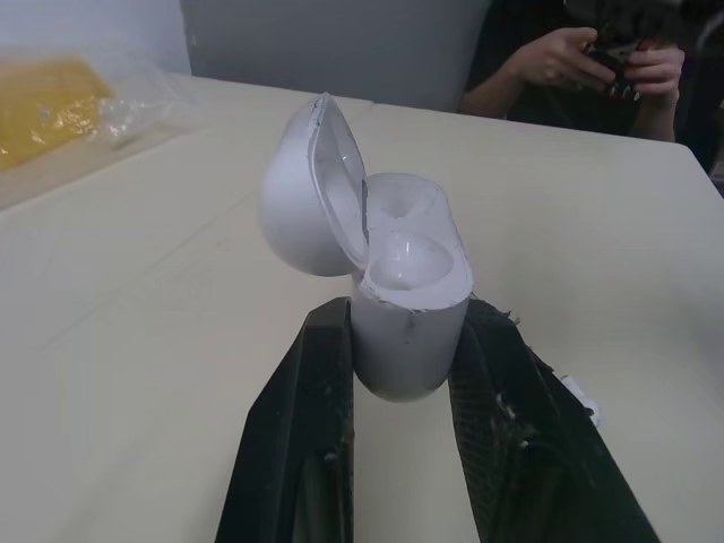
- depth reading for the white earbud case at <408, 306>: 0.070 m
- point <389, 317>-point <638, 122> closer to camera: point <389, 317>
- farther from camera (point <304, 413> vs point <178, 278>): point <178, 278>
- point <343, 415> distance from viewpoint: 0.062 m
